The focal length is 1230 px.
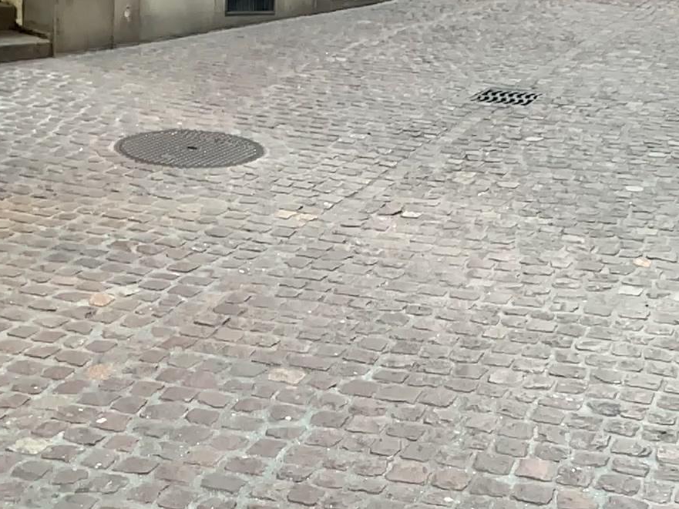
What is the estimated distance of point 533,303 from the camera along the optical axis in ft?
13.3

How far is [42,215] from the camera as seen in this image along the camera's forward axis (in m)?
4.94

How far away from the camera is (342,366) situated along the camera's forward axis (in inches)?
142

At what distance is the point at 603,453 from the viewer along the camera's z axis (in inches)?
121

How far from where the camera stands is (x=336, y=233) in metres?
4.79

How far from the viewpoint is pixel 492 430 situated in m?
3.20

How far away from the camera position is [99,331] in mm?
3844
